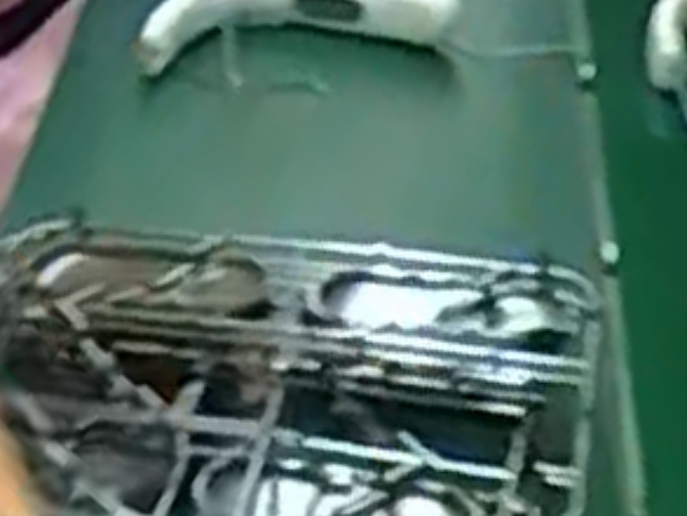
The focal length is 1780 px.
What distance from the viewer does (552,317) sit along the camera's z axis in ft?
3.060

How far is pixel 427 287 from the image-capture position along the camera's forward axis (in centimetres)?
95.3

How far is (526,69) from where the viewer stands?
132.0 centimetres

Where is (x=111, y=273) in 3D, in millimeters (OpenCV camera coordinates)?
(-129, 8, 982)

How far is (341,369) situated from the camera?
3.191 ft

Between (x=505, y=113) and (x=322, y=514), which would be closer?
(x=322, y=514)

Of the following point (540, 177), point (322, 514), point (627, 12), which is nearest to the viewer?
point (322, 514)

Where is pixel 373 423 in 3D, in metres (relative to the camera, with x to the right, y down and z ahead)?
(0.016, 0.090, 0.969)

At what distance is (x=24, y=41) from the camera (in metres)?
1.482

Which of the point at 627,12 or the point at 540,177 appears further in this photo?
the point at 627,12

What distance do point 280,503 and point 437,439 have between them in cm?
11.5

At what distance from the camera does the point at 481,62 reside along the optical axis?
1.329 meters

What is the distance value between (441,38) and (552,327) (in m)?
0.457

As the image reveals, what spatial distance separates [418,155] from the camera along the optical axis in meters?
1.304

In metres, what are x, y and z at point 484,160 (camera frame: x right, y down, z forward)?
(0.102, -0.071, 1.303)

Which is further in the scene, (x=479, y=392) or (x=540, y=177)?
(x=540, y=177)

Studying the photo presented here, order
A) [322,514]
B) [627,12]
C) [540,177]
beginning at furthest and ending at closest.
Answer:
[627,12], [540,177], [322,514]

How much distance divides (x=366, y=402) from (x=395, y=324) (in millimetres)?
59

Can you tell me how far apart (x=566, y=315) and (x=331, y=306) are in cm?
12.3

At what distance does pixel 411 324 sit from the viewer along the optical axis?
3.091 feet

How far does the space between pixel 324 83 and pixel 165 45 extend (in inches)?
5.35

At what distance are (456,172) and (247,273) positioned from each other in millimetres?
348

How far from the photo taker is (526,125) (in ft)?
4.304
